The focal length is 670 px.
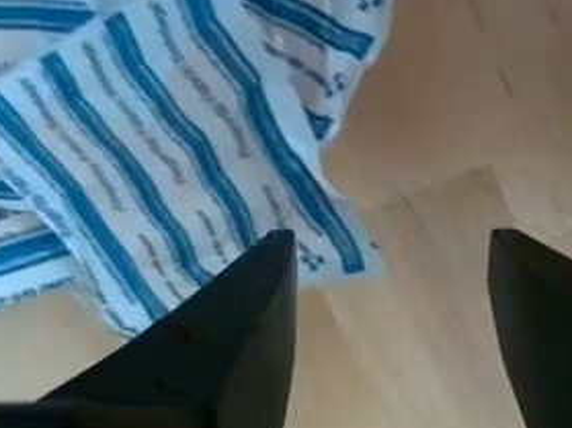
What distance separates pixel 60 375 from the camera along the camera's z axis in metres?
0.170

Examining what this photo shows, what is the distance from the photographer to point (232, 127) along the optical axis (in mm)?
113

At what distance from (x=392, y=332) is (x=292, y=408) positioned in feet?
0.103

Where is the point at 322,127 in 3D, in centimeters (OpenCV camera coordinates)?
(0.6, -1.5, 11.2)

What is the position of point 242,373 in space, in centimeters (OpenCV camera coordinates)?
(-0.4, 1.6, 7.1)

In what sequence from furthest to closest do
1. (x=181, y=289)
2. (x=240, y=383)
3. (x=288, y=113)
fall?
(x=181, y=289) > (x=288, y=113) > (x=240, y=383)

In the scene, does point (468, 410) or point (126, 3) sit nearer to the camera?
point (126, 3)

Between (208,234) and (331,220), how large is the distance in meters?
0.025

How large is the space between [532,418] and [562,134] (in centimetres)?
5.6

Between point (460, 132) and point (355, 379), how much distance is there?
0.062m

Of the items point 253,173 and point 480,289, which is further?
point 480,289

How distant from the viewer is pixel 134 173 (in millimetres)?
124

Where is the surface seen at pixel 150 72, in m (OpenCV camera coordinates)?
(-0.022, -0.024, 0.111)

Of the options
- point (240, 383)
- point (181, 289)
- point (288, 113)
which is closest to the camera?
point (240, 383)

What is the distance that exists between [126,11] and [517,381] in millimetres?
84

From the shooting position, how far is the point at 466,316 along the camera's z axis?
0.143 m

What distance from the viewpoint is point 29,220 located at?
141mm

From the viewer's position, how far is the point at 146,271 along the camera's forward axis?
0.136 m

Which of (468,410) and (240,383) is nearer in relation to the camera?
(240,383)

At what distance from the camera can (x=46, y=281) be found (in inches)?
5.79

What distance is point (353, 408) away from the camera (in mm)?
156

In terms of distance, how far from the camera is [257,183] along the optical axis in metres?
0.117

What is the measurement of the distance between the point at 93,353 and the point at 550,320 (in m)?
0.114
